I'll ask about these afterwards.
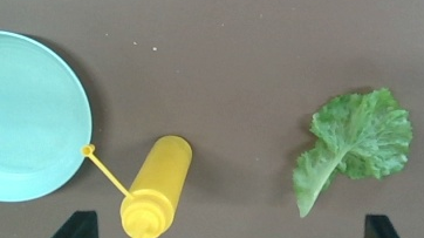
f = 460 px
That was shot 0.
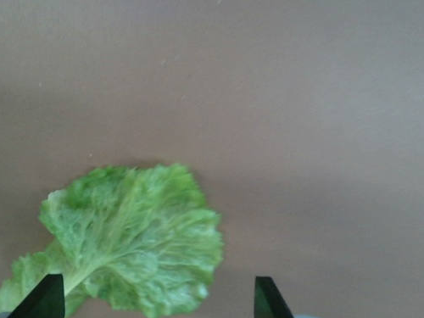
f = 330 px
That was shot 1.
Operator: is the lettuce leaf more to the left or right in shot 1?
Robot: Left.
